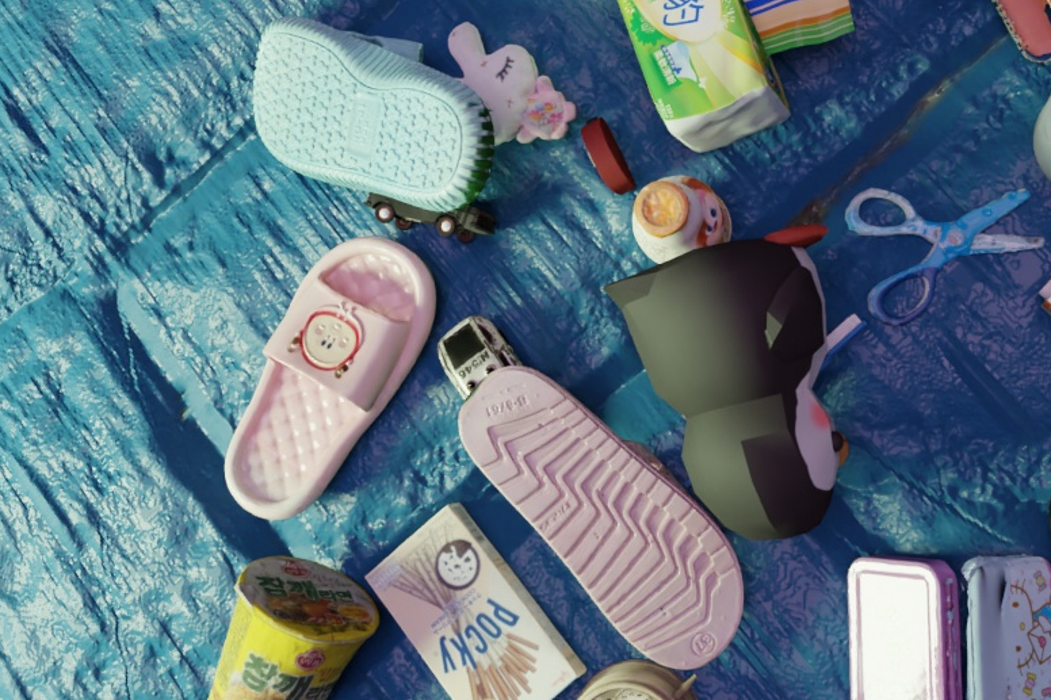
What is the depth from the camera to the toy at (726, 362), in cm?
78.0
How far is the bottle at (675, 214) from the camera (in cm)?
83.4
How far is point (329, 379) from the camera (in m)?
0.870
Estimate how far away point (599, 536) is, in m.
0.807
